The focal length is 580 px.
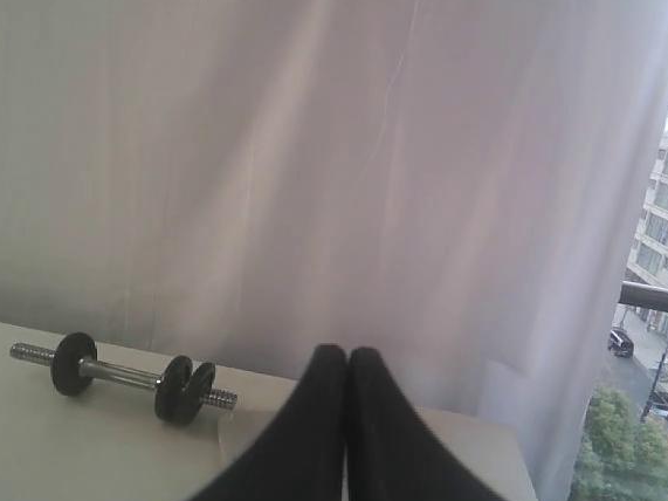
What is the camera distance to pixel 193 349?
112.1 centimetres

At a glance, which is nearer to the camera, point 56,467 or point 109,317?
point 56,467

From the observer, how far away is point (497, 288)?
38.41 inches

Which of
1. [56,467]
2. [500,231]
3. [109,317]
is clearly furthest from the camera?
[109,317]

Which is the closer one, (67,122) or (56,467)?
(56,467)

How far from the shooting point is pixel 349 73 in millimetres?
911

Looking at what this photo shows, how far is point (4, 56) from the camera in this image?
1020mm

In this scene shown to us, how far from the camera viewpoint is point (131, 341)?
114.0cm

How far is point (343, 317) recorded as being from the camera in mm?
1044

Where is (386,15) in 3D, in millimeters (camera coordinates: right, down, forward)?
(81, -361, 877)

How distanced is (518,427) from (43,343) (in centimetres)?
88.1

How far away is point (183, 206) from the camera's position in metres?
1.037

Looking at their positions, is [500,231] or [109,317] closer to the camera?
[500,231]

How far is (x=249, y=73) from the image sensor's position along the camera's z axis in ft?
3.098

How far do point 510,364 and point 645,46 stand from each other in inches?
21.63

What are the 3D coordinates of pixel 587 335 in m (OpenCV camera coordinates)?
(0.423, 0.141, 0.963)

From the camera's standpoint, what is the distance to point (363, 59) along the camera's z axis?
90.1 centimetres

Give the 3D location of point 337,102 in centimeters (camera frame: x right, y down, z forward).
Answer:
(0.6, -24.1, 93.0)

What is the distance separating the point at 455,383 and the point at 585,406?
217 millimetres

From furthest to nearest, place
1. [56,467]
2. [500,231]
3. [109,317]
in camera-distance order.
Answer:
[109,317], [500,231], [56,467]

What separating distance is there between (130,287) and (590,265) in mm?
817

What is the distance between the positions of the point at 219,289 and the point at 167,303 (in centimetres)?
10.9

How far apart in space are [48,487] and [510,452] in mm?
675
